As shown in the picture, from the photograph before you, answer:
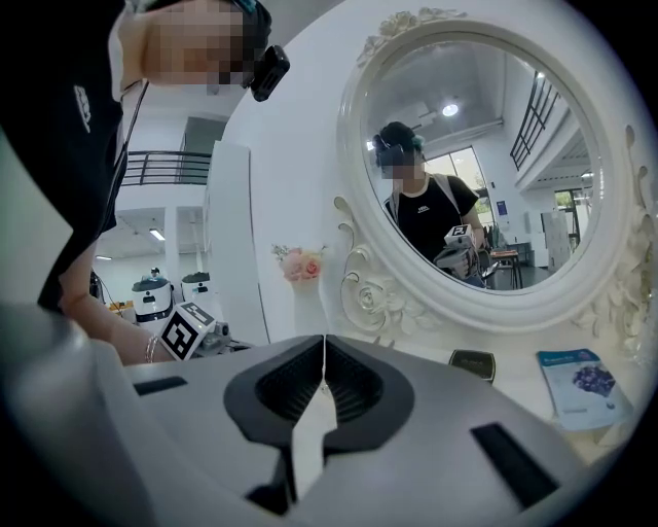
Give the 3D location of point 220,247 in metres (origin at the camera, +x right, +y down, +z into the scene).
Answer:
(-0.609, -0.073, 0.781)

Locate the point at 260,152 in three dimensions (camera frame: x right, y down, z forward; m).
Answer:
(-0.385, -0.620, 0.749)

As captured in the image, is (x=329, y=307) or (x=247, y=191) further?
(x=247, y=191)

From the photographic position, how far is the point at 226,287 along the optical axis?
2.591ft

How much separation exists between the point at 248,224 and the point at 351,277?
82.8 cm

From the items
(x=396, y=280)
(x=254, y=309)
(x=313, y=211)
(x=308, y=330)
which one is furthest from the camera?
(x=254, y=309)

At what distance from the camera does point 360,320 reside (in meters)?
0.339

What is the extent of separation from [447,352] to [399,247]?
0.661 ft

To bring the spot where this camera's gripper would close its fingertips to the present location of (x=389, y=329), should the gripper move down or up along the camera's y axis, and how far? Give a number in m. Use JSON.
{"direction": "down", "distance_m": 0.087}

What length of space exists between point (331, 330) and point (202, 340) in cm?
30.2

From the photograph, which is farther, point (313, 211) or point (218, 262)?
point (218, 262)

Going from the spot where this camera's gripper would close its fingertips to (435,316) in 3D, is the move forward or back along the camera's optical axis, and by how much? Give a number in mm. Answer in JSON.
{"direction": "forward", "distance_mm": 115}

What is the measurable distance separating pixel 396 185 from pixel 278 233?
49.9cm

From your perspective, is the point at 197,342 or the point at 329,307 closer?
the point at 197,342

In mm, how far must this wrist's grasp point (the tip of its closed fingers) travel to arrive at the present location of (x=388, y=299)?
216

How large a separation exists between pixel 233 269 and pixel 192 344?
0.771 metres

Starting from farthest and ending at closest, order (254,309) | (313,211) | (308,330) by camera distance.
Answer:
(254,309) > (313,211) > (308,330)

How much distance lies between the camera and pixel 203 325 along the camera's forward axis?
176mm

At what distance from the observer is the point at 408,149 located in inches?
9.64

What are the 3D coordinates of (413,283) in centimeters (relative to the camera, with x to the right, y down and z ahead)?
(14.3, 3.8, 23.5)

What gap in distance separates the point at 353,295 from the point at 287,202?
0.419 metres

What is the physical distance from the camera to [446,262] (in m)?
0.221

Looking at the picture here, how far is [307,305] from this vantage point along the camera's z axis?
38.3 cm

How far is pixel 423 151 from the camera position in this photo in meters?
0.236

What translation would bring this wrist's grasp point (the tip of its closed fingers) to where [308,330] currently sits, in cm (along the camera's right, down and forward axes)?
(-4.1, 13.1, 27.4)

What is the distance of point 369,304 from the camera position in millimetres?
292

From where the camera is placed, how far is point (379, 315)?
29.8 cm
